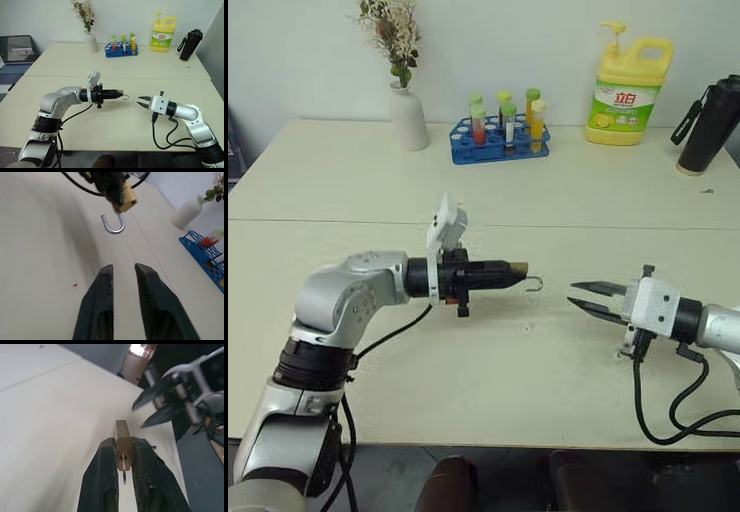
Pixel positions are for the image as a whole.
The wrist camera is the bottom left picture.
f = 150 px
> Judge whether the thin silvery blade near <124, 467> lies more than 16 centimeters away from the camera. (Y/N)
N
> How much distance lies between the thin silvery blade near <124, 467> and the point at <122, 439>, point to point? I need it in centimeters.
1.7 centimeters
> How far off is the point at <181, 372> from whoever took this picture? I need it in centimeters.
19.0 centimeters
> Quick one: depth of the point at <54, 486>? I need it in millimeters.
177 millimeters
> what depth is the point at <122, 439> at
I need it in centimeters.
9.0 centimeters
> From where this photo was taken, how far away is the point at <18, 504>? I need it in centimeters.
14.9 centimeters
